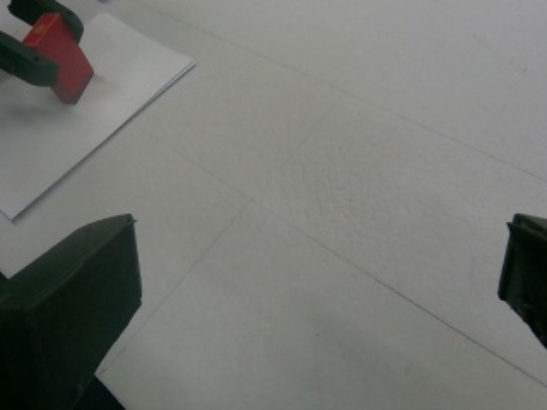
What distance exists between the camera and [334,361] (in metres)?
0.156

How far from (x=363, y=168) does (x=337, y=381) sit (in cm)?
10.7

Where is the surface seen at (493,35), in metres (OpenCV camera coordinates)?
(0.144, -0.111, 0.237)

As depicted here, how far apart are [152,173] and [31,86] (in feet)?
0.424

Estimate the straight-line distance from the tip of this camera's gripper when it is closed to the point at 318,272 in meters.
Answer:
0.069

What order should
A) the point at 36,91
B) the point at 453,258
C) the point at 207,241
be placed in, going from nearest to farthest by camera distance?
the point at 453,258 → the point at 207,241 → the point at 36,91

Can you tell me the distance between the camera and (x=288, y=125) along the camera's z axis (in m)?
0.221

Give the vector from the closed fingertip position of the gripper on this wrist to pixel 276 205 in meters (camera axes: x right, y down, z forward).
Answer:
(-0.011, -0.006, 0.084)

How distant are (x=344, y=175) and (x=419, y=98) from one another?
71 millimetres

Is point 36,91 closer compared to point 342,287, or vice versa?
point 342,287

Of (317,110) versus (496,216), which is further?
(317,110)

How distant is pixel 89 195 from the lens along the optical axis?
21.4cm

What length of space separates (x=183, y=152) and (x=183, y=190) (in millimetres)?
26

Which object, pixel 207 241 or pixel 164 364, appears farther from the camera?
pixel 207 241

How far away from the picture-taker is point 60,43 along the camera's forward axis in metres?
0.230

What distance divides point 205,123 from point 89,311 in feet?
0.572

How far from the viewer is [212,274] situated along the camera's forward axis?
0.597 feet

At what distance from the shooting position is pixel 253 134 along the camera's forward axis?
22.1 cm

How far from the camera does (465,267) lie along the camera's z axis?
6.58 inches

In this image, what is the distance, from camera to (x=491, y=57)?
22.8 cm

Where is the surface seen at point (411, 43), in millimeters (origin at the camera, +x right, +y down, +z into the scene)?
(91, -107, 242)

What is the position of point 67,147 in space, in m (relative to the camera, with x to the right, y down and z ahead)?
(-0.127, -0.035, 0.232)

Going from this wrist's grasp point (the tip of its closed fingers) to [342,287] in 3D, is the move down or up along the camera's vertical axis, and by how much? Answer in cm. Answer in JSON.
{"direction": "down", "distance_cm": 3.2}

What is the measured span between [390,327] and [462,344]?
0.029 meters

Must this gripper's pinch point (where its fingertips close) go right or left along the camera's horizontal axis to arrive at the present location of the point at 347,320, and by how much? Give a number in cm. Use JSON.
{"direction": "right", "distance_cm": 2.1}

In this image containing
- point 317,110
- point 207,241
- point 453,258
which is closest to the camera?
point 453,258

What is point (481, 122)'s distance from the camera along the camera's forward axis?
20.5cm
